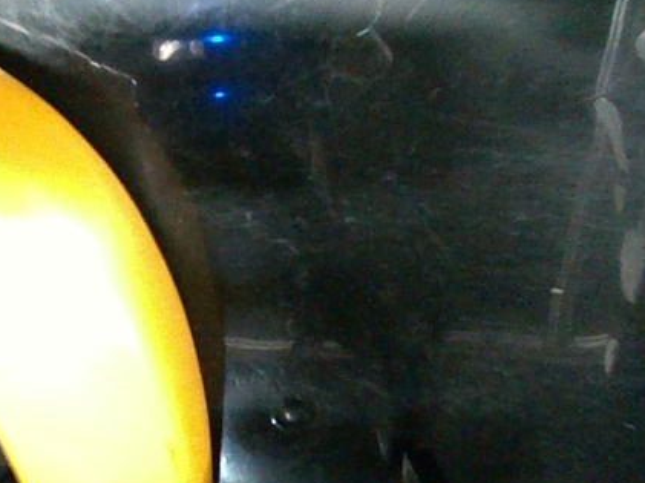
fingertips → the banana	0.092 m
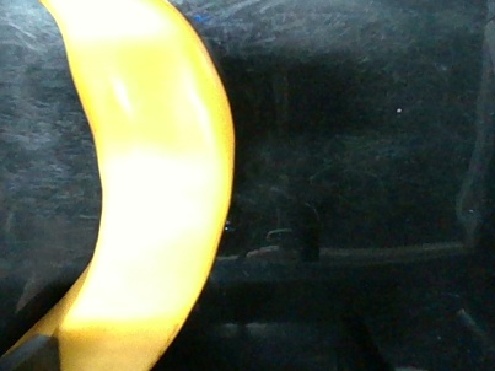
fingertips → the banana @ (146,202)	0.058 m
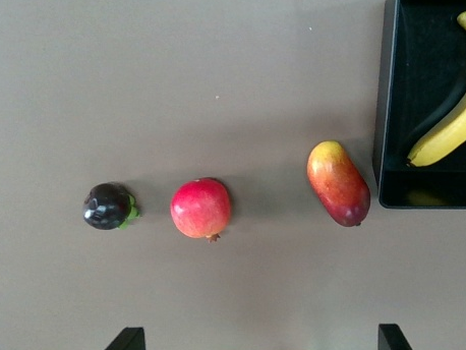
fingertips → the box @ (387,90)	0.317 m
